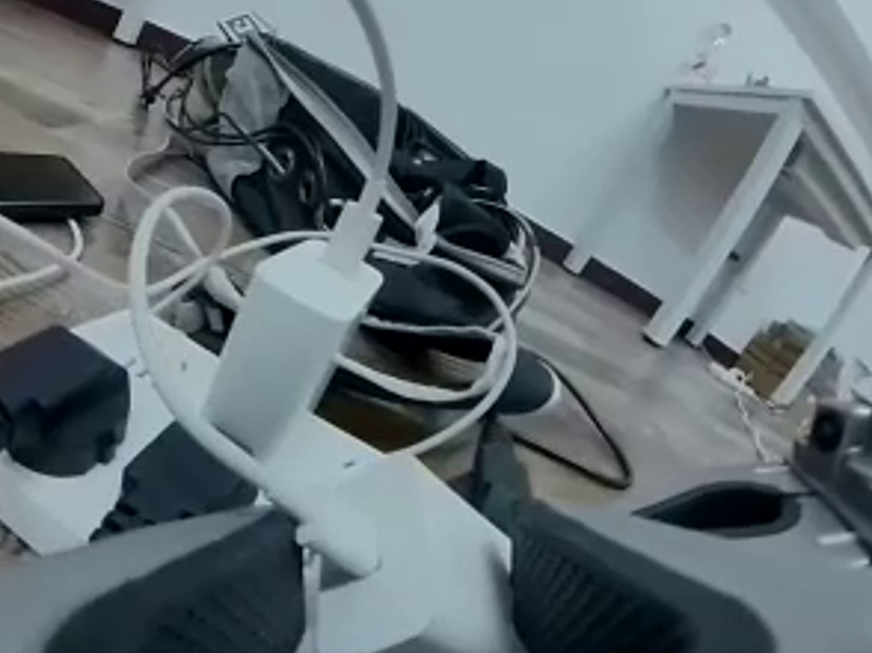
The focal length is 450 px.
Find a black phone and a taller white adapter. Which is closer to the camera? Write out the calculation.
Black phone: pixel (34, 188), depth ≈ 22.4 cm
Taller white adapter: pixel (304, 310), depth ≈ 11.0 cm
Comparison: 11.0 < 22.4
Closer to the camera: taller white adapter
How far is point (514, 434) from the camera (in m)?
0.31
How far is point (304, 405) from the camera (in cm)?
12.3
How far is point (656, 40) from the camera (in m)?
1.32
